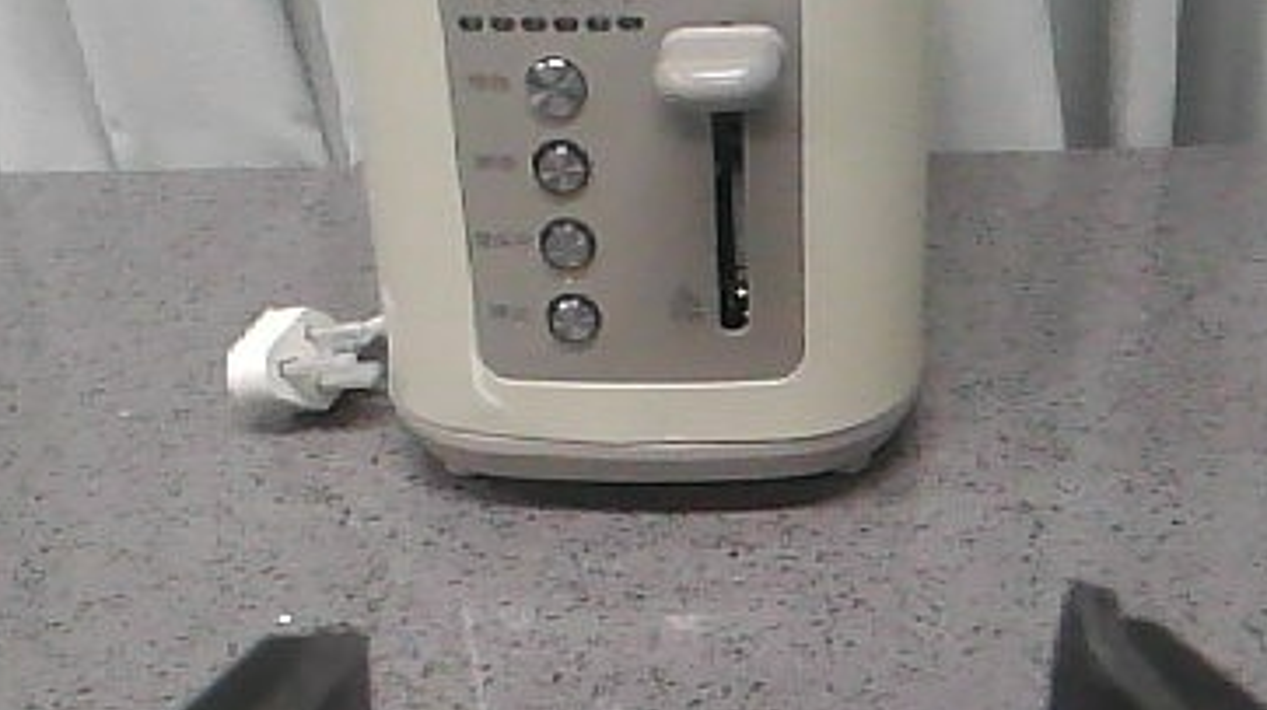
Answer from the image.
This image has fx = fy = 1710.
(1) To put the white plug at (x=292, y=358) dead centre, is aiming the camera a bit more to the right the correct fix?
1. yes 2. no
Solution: 2.
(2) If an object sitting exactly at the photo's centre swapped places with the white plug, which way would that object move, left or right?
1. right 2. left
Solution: 2.
